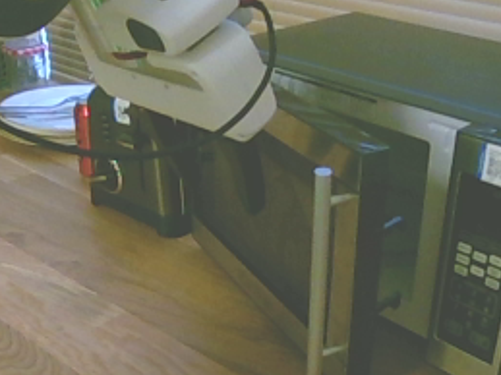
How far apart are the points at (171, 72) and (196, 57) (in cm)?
6.0
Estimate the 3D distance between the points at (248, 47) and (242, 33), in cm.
1.0
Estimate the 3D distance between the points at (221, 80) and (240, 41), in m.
0.030
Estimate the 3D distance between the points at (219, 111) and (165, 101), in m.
0.073
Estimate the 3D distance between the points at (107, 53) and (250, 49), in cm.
15.4
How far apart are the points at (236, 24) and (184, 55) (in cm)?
4.3
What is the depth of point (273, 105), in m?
0.535
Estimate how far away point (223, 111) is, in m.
0.528
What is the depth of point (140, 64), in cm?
58.1
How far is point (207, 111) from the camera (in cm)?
54.6
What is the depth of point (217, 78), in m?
0.502
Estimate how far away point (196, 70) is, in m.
0.501
